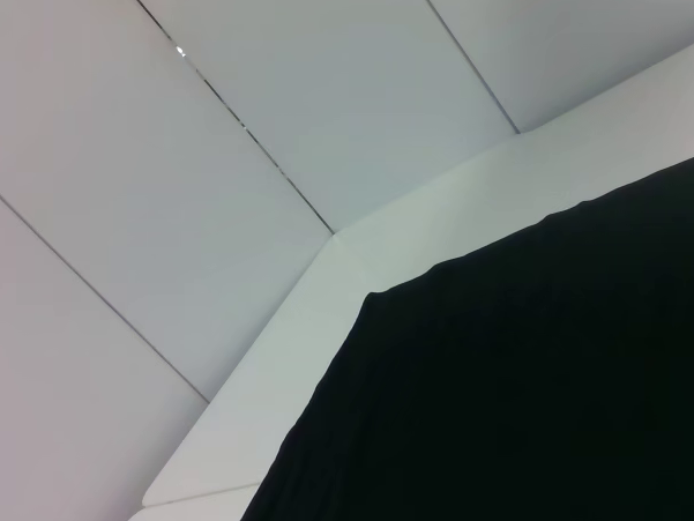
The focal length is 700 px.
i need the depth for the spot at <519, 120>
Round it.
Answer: 93 cm
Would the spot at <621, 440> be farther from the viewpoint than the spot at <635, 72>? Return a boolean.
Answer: false
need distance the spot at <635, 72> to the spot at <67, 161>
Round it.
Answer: 72 cm
